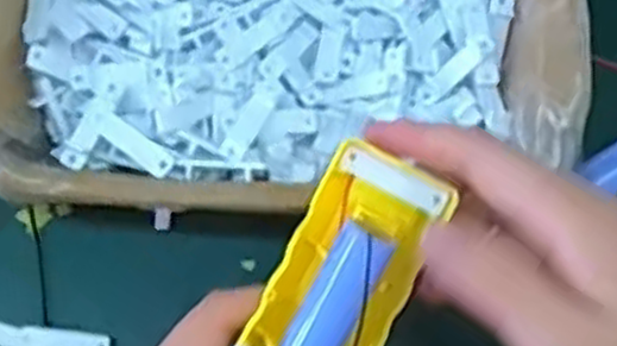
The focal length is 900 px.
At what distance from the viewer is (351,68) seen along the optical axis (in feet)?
1.207

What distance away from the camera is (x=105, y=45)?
35.2 centimetres

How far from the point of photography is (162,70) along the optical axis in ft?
1.138

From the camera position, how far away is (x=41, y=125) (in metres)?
0.354

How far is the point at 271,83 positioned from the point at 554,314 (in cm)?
14.8

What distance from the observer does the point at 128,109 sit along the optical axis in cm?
34.5

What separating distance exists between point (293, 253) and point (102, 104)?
0.103 meters

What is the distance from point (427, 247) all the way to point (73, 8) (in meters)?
0.171

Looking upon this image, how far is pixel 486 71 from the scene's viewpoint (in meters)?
0.361

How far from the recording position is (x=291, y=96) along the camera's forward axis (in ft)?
1.175

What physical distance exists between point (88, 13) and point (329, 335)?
0.158 meters

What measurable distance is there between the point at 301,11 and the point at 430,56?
5.6 centimetres

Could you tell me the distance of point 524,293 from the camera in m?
0.262

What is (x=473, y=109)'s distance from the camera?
35.6 cm

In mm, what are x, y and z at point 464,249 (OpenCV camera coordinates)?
(46, 22, 268)

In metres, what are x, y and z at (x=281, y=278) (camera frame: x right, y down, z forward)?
(-0.009, 0.034, 0.295)

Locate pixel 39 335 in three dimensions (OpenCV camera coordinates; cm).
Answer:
(-11.1, 6.7, 37.5)

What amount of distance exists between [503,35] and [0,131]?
201 mm
